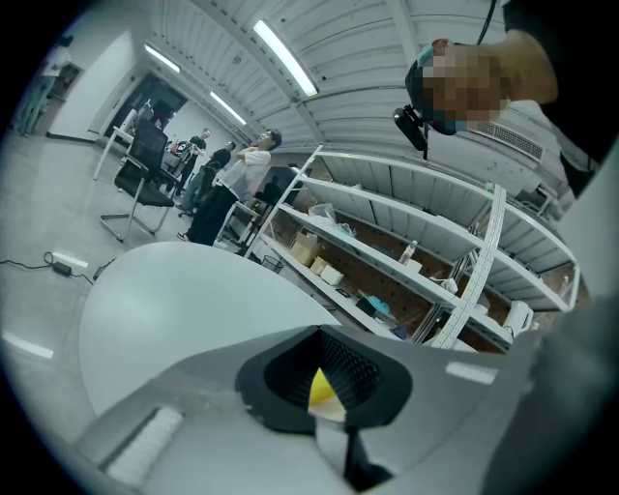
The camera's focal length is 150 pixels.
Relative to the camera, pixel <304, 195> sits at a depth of 233 cm.
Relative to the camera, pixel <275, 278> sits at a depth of 43 cm.
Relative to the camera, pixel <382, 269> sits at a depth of 135 cm.
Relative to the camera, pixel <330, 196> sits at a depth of 159 cm.
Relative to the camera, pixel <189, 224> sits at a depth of 188 cm.
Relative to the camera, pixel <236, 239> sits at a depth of 277 cm.
